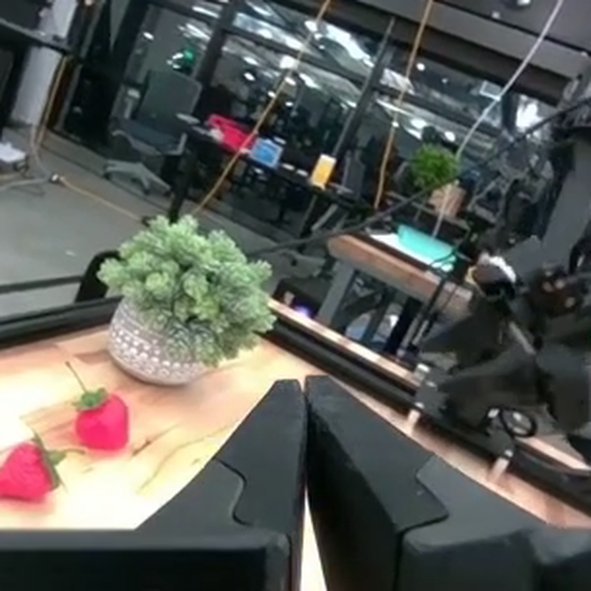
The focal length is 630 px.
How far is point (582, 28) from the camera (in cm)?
408.9
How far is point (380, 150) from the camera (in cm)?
435.0
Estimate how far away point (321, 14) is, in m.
4.52
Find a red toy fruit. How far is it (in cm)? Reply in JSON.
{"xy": [104, 422], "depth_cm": 43.2}
